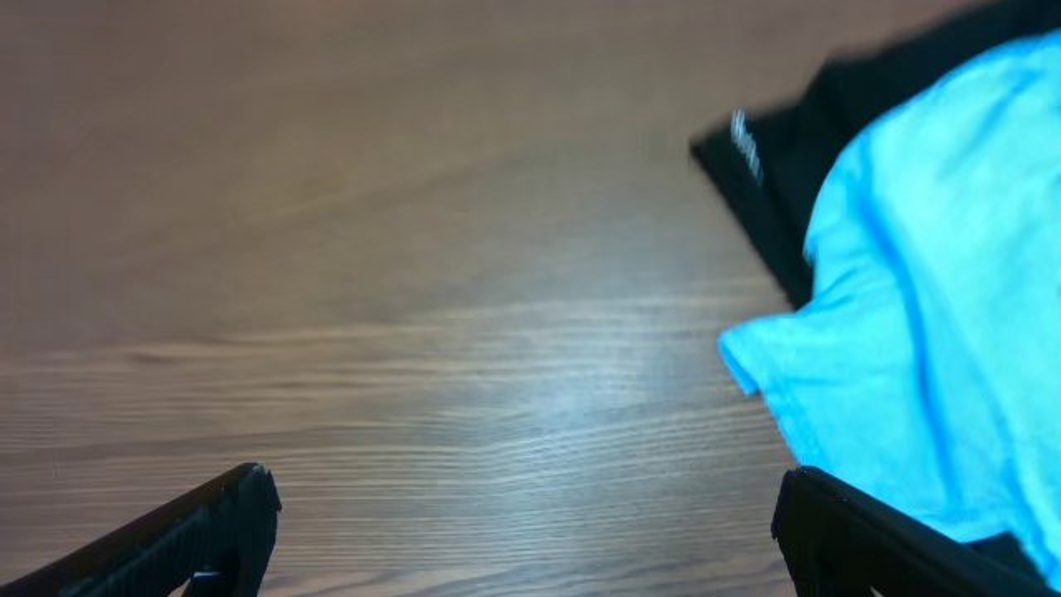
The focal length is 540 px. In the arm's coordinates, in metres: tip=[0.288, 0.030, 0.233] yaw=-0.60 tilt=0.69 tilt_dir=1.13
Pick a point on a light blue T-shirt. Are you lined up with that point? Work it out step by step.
Light blue T-shirt: at (904, 373)
Spot straight below the gripper: (580, 453)
Error right in the image ≈ 0.189 m
Error up in the image ≈ 0.047 m
Image right, in the arm's axes = (cos(yaw), sin(yaw)) = (cos(-0.60), sin(-0.60)) = (0.825, -0.565)
Image up, in the arm's axes = (-sin(yaw), cos(yaw)) = (0.565, 0.825)
Move = error right · image right + error up · image up = 0.189 · (0.825, -0.565) + 0.047 · (0.565, 0.825) = (0.182, -0.068) m
Goal = tip + move = (0.288, 0.030) + (0.182, -0.068) = (0.470, -0.038) m
Length of the move = √(0.182² + (-0.068)²) = 0.194 m
Lined up (within 0.02 m)? 0.194 ≥ 0.02, so no
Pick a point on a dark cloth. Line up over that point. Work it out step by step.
Dark cloth: at (768, 173)
Spot straight below the gripper: (580, 453)
Error right in the image ≈ 0.126 m
Error up in the image ≈ 0.178 m
Image right, in the arm's axes = (cos(yaw), sin(yaw)) = (cos(-0.60), sin(-0.60)) = (0.825, -0.565)
Image up, in the arm's axes = (-sin(yaw), cos(yaw)) = (0.565, 0.825)
Move = error right · image right + error up · image up = 0.126 · (0.825, -0.565) + 0.178 · (0.565, 0.825) = (0.205, 0.076) m
Goal = tip + move = (0.288, 0.030) + (0.205, 0.076) = (0.493, 0.106) m
Length of the move = √(0.205² + 0.076²) = 0.219 m
Already lined up (within 0.02 m)? 0.219 ≥ 0.02, so no
